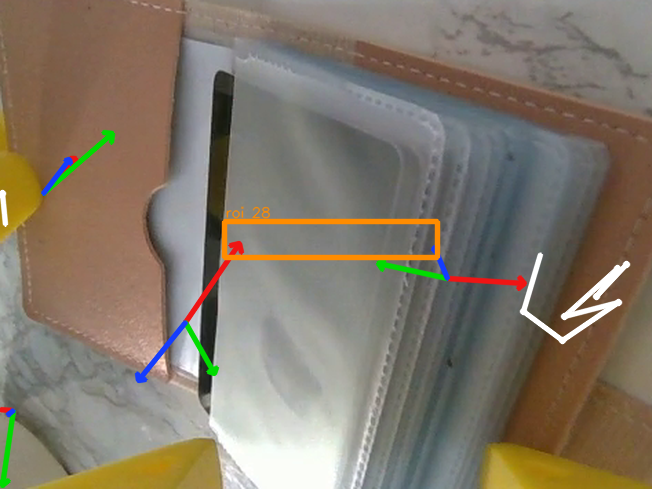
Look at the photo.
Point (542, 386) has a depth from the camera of 8.9 cm.
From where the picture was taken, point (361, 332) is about 8.7 cm away.
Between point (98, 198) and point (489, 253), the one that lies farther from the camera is point (98, 198).
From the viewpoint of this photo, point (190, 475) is 7.8 cm away.
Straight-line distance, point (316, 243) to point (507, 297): 3.2 cm.
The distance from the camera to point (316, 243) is 9.1 cm.
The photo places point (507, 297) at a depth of 8.1 cm.
